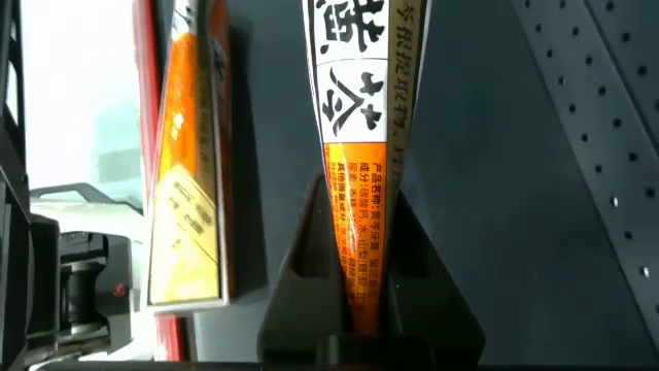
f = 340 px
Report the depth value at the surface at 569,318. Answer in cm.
22.6cm from the camera.
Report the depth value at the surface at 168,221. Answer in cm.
15.2cm from the camera.
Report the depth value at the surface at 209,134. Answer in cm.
17.1cm from the camera.
